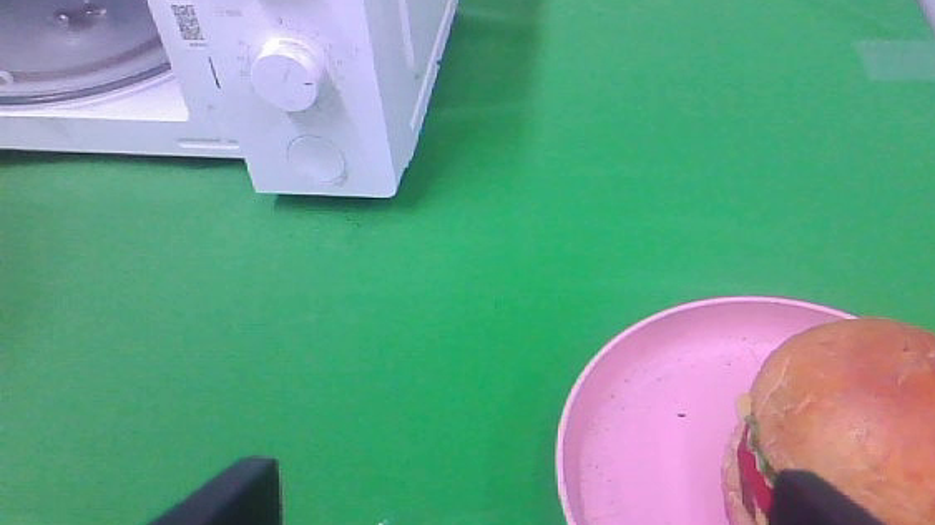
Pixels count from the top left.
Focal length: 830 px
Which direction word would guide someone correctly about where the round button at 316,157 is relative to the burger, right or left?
left
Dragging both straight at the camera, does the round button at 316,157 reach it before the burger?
no
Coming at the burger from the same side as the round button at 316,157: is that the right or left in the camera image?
left
